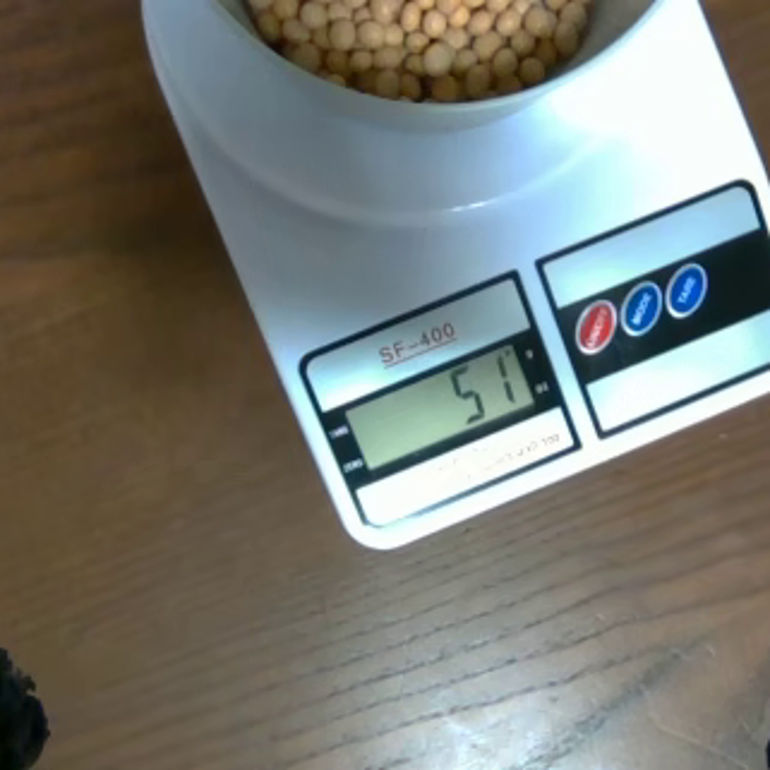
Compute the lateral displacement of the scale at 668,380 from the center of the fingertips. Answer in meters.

right: 0.077 m

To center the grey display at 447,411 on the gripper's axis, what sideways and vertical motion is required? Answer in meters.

right: 0.012 m and down: 0.021 m

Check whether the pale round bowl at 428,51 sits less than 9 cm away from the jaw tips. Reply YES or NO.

NO

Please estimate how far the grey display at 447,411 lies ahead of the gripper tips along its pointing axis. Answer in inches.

5.3 in

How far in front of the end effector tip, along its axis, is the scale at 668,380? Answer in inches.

5.6 in

